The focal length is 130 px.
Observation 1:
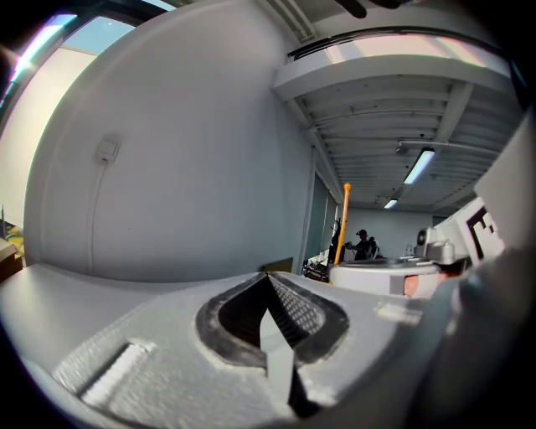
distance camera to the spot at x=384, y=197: 330.4 centimeters
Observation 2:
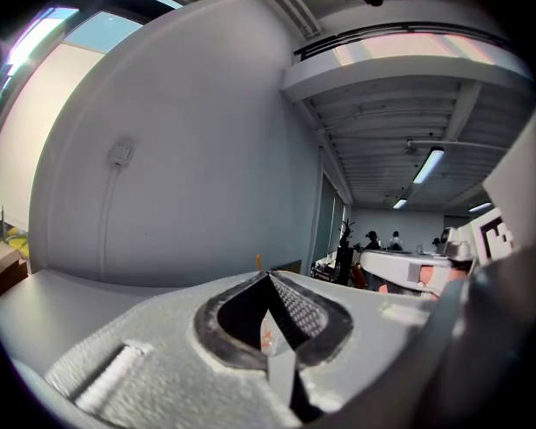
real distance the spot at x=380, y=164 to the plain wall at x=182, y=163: 313.8 centimeters
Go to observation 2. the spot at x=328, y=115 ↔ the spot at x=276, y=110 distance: 93.6 centimeters
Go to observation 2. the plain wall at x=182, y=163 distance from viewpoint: 52.8 centimeters
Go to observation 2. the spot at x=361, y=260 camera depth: 13.7 centimeters
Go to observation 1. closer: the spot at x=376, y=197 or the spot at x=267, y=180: The spot at x=267, y=180
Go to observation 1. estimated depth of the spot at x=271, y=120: 100.2 centimeters
